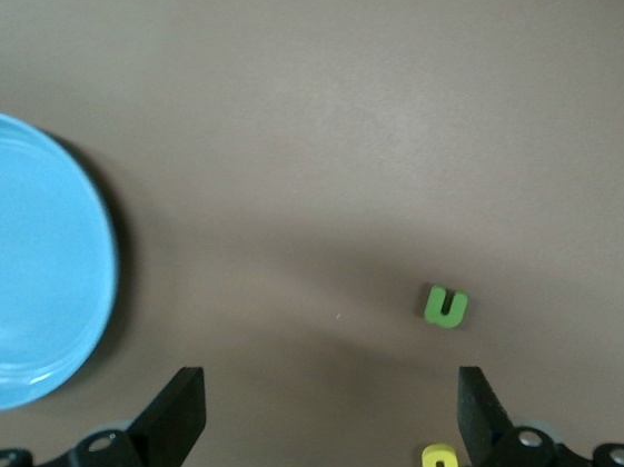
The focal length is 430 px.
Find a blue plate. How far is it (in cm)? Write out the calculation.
Pixel: (58, 248)
Edge pixels: (58, 146), (58, 386)
Span in pixels = 386 - 146 = 240 px
Physical span ~ 15.5 cm
Depth = focal length * physical span / span in pixels = 430 * 15.5 / 240 = 27.8 cm
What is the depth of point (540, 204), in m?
0.275
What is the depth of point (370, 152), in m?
0.281
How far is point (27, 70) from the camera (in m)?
0.294
